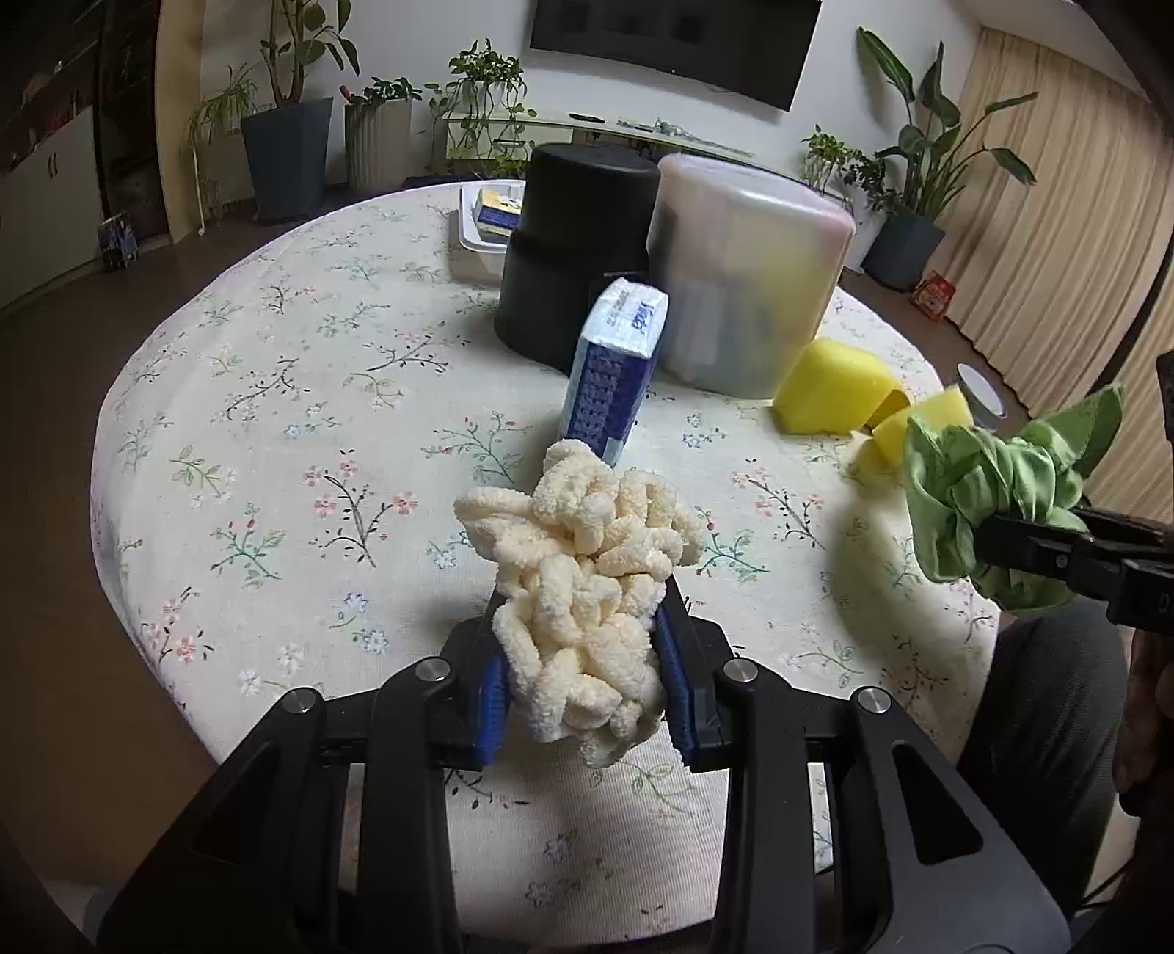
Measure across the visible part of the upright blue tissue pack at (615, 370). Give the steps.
True size ~ 2.6 cm
Edge pixels: (574, 357), (649, 381)
Size in pixels = sqrt((649 - 574)**2 + (381 - 357)**2) = 79 px
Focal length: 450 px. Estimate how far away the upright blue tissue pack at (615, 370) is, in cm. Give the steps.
Depth = focal length * true size / size in pixels = 450 * 2.6 / 79 = 14.8 cm
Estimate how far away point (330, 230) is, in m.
0.340
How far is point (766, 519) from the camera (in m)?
0.203
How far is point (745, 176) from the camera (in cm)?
19.9
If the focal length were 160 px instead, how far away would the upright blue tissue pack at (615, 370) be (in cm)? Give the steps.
Depth = focal length * true size / size in pixels = 160 * 2.6 / 79 = 5.3 cm
